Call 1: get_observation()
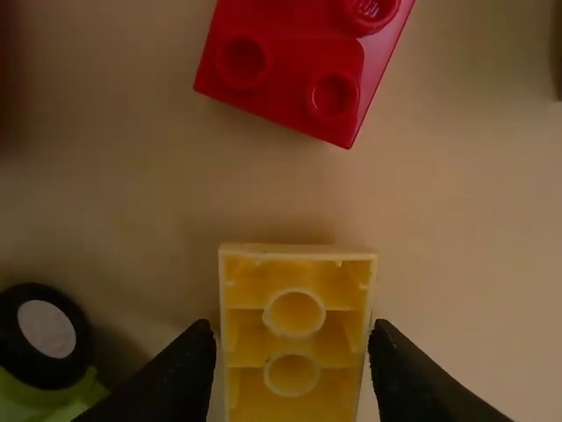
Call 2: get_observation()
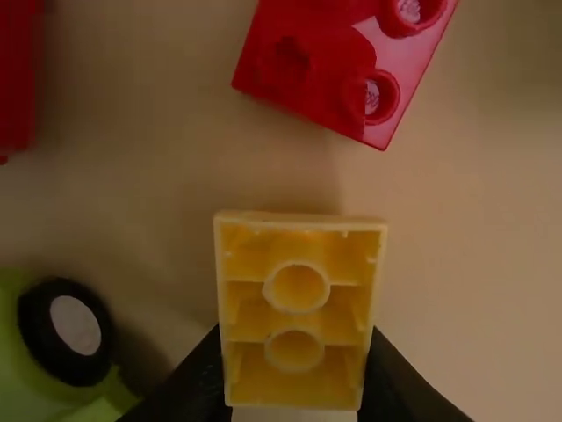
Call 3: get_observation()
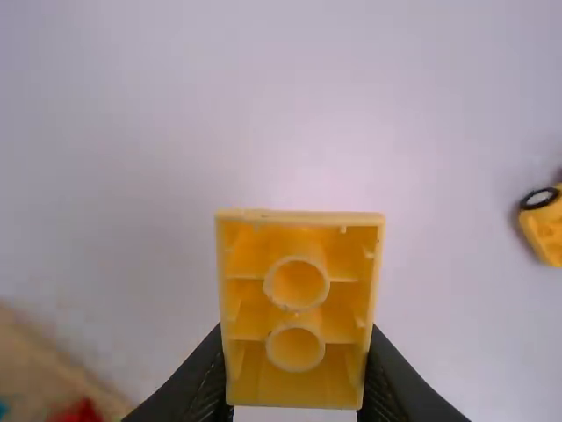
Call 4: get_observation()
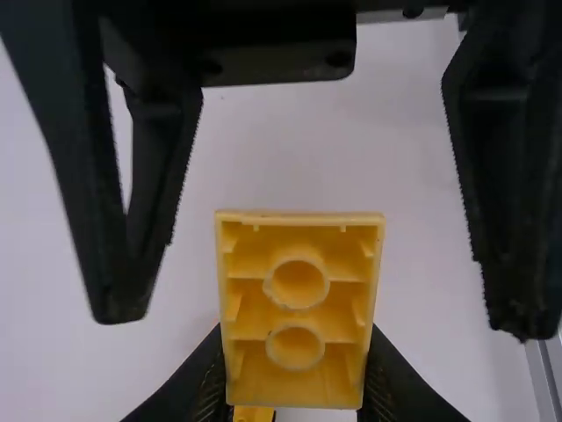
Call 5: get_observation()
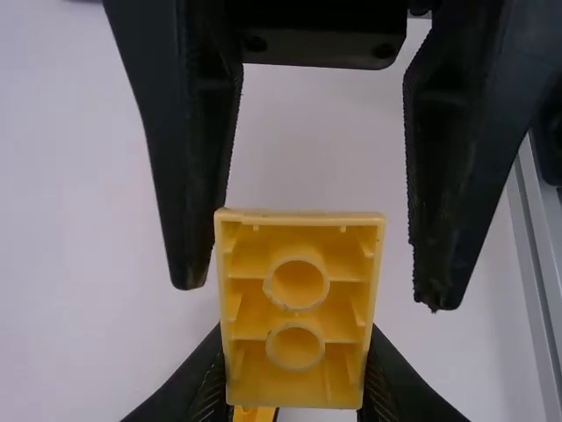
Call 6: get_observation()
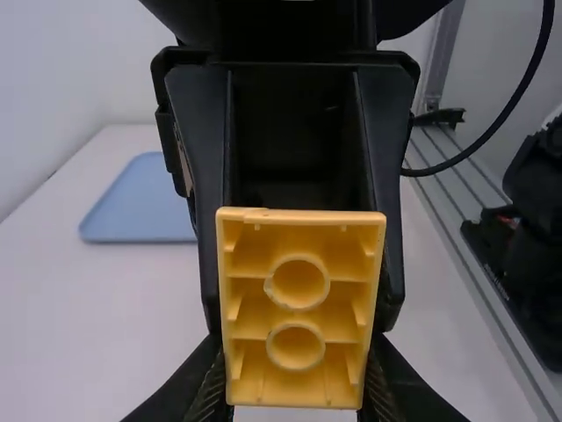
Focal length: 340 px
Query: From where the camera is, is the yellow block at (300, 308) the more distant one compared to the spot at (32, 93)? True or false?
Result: False
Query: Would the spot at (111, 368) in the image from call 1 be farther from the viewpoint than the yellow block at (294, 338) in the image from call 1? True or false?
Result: True
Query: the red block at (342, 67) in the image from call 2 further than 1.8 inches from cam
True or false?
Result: True
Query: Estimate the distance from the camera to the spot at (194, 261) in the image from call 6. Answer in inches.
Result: That's 17.8 inches.
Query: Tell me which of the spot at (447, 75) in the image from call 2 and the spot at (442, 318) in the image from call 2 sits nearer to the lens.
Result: The spot at (447, 75) in the image from call 2.
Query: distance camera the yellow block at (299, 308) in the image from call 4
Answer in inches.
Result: About 2.8 inches.
